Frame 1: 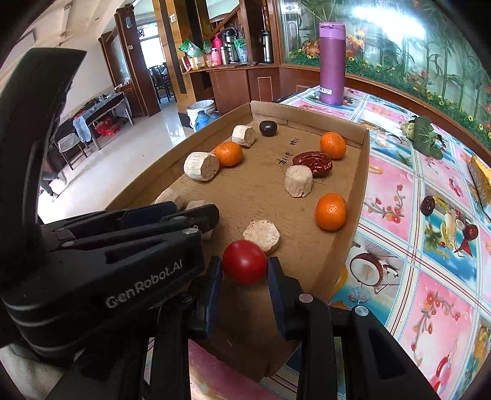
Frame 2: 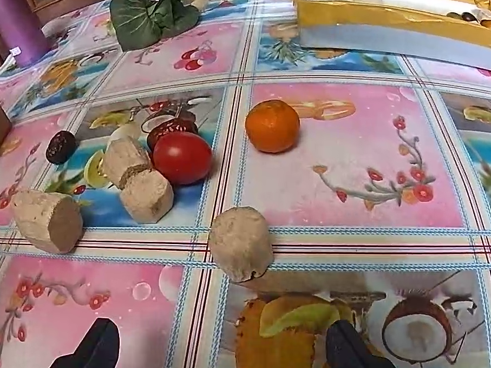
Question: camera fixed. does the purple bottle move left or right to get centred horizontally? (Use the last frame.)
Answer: right

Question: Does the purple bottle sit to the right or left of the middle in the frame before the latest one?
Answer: right

